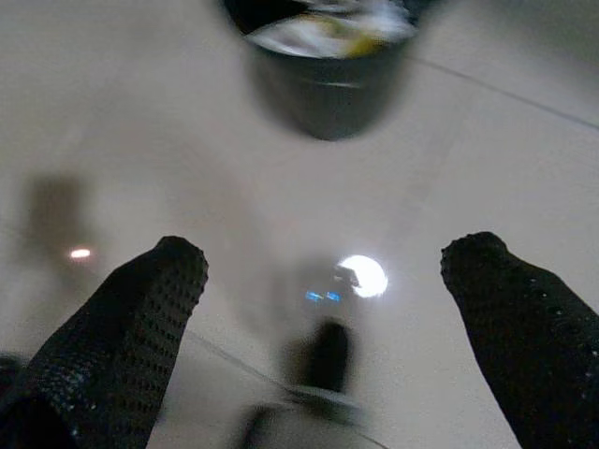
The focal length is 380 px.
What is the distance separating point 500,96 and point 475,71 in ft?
0.197

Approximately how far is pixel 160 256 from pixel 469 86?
68.2cm

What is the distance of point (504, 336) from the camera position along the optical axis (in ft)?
0.250

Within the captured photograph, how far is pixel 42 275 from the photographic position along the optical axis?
0.766 metres

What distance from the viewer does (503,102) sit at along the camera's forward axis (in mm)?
636

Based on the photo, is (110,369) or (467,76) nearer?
(110,369)

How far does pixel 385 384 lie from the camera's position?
57.3 centimetres

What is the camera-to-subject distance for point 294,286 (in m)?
0.612

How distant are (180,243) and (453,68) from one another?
26.68 inches

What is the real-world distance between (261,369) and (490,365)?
1.843 feet

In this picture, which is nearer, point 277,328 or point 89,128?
point 277,328

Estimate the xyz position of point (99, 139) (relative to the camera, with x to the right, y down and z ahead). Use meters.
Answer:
(-0.422, -0.170, 0.801)

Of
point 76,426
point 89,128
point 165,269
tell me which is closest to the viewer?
point 76,426

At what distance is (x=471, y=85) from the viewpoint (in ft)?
2.102

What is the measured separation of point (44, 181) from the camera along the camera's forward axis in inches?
31.81

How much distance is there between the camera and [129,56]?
2.634 ft

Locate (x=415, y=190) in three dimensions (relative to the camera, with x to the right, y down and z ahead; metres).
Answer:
(0.189, -0.048, 0.618)

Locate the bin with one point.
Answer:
[322,83]
